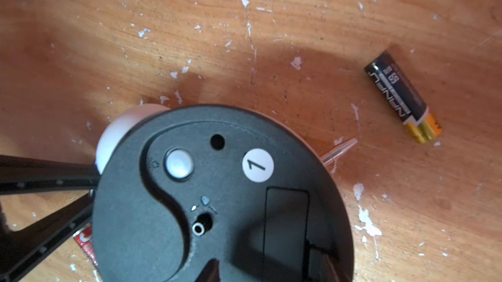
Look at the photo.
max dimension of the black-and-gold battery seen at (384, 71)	4.8 centimeters
